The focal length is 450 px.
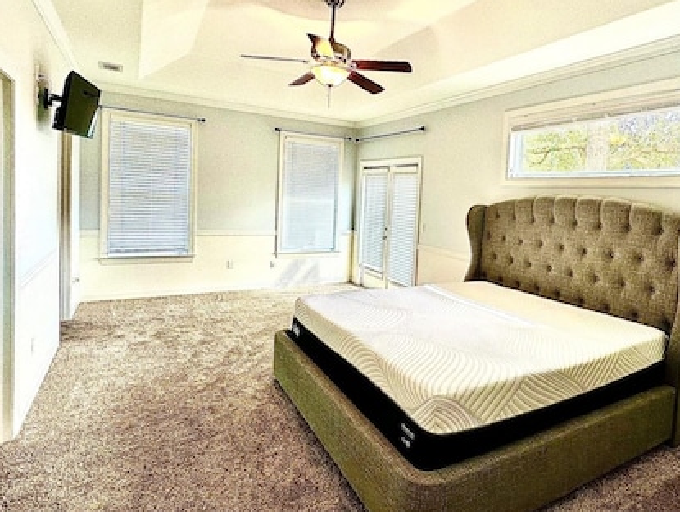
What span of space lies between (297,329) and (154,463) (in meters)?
1.06

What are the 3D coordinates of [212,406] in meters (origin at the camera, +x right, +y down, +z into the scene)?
(-0.76, 0.93, 3.11)

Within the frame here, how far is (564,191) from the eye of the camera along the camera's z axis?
3329 mm

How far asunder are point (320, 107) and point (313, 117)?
19.1 inches

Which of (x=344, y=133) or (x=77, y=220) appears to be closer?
(x=77, y=220)

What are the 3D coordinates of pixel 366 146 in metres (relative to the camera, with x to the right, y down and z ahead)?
(0.42, -1.60, 6.49)

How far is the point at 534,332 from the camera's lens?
2.42m

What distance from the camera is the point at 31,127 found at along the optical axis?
3.05 metres

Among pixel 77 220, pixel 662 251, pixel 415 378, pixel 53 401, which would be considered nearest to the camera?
pixel 415 378

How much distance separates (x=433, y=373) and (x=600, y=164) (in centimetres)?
227

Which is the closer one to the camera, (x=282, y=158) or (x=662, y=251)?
(x=662, y=251)

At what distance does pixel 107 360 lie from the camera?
3.95 m

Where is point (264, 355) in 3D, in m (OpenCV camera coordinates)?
(-0.58, 0.80, 4.00)

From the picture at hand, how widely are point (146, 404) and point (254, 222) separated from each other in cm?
347

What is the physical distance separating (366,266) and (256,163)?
2.06m

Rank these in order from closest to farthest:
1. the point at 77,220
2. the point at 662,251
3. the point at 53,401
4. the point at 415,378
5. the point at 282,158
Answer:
the point at 415,378
the point at 662,251
the point at 53,401
the point at 77,220
the point at 282,158

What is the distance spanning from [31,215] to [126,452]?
1590 millimetres

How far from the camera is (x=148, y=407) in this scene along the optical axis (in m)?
3.13

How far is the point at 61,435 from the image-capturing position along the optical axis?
112 inches

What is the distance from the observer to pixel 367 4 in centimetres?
292

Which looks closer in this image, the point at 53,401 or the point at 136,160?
the point at 53,401

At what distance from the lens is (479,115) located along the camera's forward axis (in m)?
4.21

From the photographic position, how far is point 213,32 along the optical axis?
11.8 feet
